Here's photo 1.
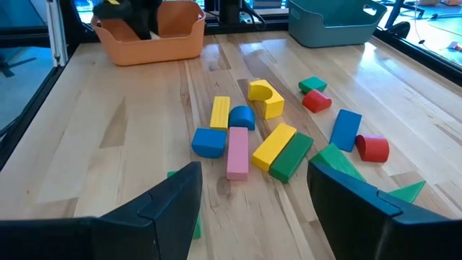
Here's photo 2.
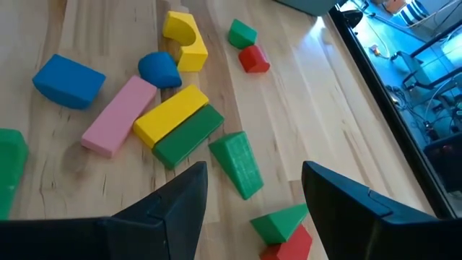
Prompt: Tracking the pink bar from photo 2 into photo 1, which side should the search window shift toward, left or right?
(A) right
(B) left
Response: (A)

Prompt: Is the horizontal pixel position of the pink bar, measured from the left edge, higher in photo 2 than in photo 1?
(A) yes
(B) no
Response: (B)

